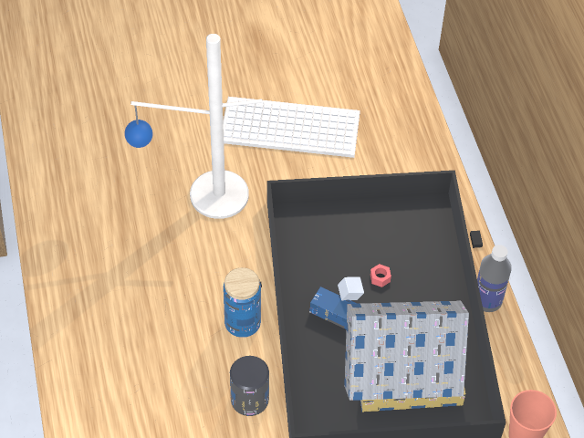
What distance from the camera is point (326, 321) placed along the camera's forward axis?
2.680 meters

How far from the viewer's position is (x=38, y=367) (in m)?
2.609

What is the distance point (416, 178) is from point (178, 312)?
0.582m

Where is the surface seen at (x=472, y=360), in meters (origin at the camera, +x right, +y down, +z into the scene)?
(0.356, 0.281, 2.633)

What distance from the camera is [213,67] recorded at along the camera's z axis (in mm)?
2521

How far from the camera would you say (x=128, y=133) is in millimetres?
2659

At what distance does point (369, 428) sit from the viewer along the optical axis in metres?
2.541

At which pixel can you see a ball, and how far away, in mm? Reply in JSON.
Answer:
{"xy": [138, 133], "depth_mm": 2652}

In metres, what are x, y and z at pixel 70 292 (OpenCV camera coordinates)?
(-0.451, 0.150, 2.714)

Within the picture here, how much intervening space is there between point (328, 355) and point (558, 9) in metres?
0.985

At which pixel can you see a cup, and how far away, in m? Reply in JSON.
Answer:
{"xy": [531, 414], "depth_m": 2.530}

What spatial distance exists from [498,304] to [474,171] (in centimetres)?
109.6

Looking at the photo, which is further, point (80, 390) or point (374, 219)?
point (374, 219)

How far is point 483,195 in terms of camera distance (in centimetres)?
368.7

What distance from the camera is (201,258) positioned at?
2.769m

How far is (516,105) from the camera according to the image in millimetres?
3406

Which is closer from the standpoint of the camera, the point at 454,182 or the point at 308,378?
the point at 308,378

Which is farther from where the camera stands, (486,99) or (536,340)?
(486,99)

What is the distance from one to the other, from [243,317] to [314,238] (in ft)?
0.968
